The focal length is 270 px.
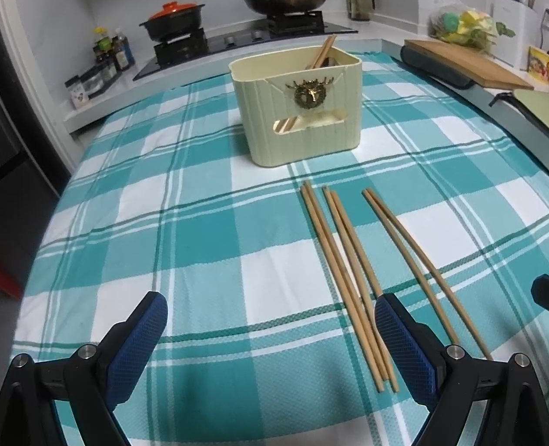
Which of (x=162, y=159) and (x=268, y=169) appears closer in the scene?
(x=268, y=169)

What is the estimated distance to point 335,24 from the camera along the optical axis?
81.7cm

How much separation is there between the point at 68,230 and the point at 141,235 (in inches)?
6.49

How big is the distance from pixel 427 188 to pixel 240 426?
12.45 inches

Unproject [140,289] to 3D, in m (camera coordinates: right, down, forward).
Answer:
(-0.141, 0.071, 0.254)

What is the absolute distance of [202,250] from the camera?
27.8 centimetres

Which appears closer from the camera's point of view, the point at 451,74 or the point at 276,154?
the point at 276,154

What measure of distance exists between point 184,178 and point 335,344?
29.6 centimetres

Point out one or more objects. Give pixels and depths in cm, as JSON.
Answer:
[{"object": "cream utensil holder", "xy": [298, 107], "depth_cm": 29.6}]

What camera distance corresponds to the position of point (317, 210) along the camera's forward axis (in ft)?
0.935

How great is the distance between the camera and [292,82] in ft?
0.888

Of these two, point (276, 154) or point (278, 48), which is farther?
point (278, 48)

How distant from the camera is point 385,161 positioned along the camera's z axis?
0.331 m

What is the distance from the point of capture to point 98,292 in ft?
0.842

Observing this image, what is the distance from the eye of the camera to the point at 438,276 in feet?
0.700

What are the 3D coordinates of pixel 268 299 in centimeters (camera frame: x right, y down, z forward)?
(-0.5, 6.7, 23.2)

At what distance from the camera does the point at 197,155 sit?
402 millimetres

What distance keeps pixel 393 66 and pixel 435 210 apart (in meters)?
0.541
